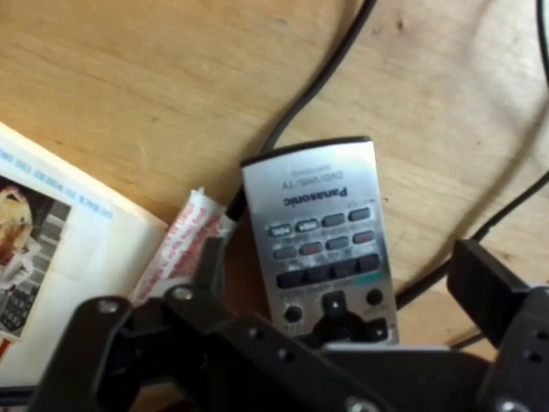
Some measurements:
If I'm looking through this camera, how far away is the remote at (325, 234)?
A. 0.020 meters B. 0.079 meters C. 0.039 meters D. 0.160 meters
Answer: D
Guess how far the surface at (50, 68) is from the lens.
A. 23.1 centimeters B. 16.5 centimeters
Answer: B
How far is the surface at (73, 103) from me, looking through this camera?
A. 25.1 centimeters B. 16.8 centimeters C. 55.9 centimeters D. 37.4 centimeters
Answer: B
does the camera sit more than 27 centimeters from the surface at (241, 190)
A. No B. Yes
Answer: A
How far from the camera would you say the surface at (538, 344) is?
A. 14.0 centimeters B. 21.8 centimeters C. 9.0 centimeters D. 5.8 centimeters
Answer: C
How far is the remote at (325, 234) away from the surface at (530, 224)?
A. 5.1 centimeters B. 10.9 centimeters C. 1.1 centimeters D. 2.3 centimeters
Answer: B
